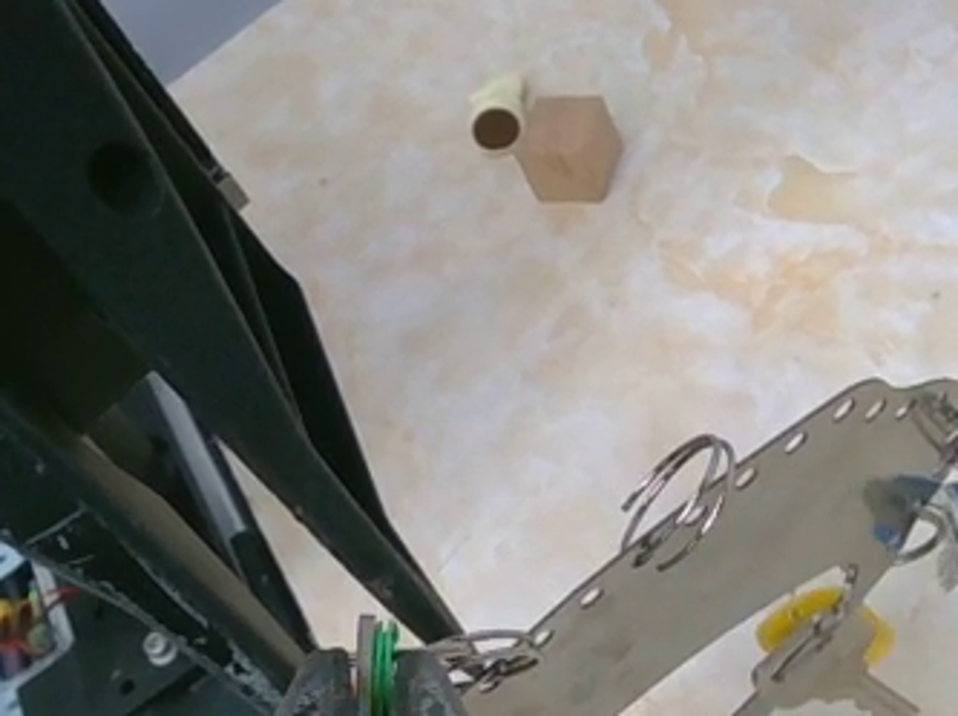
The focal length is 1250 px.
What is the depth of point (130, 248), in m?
0.146
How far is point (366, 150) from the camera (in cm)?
57.6
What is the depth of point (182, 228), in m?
0.147
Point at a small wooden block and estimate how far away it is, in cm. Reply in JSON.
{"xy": [571, 148], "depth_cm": 48.4}
